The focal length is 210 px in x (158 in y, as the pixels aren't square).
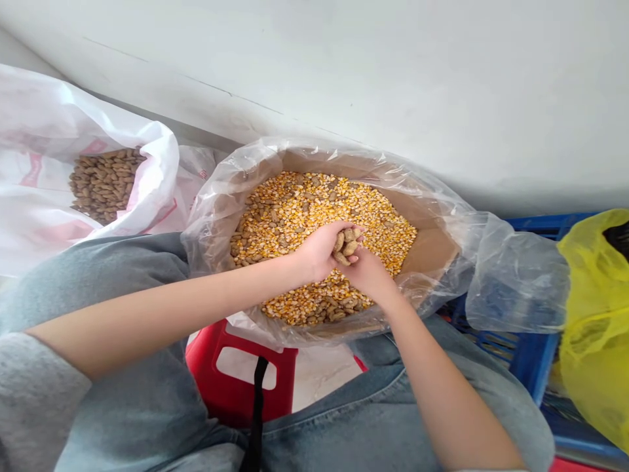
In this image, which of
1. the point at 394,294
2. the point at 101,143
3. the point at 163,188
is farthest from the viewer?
the point at 101,143

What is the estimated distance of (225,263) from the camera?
1.173ft

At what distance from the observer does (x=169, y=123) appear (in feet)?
1.70

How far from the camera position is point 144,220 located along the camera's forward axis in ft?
1.05

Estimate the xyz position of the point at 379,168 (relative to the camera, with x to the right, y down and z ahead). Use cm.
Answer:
(12.6, -17.7, 41.5)

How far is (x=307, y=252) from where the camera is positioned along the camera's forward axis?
8.31 inches

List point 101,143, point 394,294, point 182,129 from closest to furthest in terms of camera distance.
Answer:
point 394,294, point 101,143, point 182,129

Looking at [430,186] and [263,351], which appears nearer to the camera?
[430,186]

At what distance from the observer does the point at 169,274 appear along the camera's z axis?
226 millimetres

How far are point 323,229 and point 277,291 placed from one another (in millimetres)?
100

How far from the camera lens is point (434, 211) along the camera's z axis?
0.45 m

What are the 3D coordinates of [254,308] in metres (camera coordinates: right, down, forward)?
(-0.110, 0.174, 0.368)

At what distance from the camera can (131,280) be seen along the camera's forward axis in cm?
17.6

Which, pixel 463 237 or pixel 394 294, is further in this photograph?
pixel 463 237

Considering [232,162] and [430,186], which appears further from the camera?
[430,186]

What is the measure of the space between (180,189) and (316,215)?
361mm

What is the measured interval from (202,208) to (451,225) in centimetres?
45.4

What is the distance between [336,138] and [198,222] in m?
0.32

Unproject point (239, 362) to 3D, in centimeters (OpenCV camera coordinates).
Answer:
(-22.4, 50.2, 60.6)

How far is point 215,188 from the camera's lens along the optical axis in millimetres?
310

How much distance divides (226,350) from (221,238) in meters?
0.57

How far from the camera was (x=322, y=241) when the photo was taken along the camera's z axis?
0.22 meters

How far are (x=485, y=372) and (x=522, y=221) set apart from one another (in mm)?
376
